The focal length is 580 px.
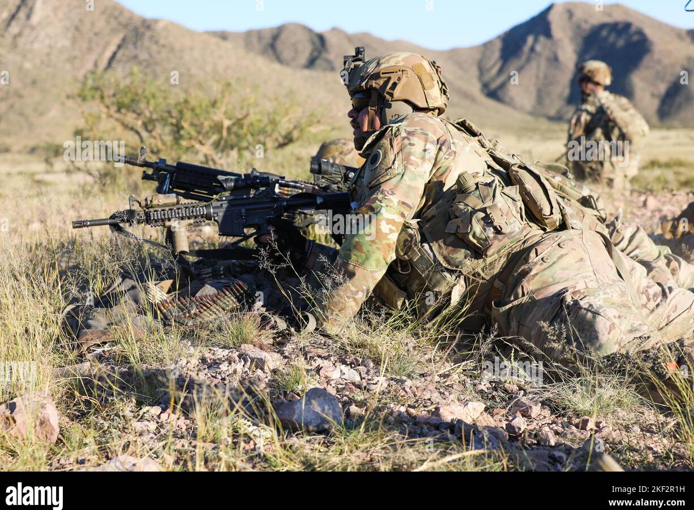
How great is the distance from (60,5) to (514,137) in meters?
46.9

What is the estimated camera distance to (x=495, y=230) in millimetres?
3420

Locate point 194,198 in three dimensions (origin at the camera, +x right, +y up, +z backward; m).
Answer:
(-1.26, 0.47, -4.79)

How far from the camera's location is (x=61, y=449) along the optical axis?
2.48 metres

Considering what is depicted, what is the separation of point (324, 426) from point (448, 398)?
76cm

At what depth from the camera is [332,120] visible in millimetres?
13996

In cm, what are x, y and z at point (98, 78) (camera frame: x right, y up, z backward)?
(-527, 375, -1226)

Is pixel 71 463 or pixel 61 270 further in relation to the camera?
pixel 61 270

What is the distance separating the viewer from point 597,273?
11.1 ft

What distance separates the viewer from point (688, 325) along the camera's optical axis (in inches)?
141

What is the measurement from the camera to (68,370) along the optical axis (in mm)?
3068

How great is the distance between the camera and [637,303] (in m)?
3.55

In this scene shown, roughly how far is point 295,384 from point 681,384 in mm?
1859

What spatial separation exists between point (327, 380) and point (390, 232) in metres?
0.92

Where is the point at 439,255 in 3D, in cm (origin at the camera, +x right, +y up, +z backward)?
(56, 0, -351)

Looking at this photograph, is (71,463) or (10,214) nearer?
(71,463)

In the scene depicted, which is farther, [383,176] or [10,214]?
[10,214]

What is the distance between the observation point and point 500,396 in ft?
10.4

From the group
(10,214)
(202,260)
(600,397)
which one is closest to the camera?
(600,397)

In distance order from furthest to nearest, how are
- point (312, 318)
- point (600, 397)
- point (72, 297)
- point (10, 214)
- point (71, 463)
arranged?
1. point (10, 214)
2. point (72, 297)
3. point (312, 318)
4. point (600, 397)
5. point (71, 463)

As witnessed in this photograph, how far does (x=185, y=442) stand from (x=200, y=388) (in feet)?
1.20

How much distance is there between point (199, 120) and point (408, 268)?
913 centimetres

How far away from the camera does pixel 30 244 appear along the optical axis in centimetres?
543
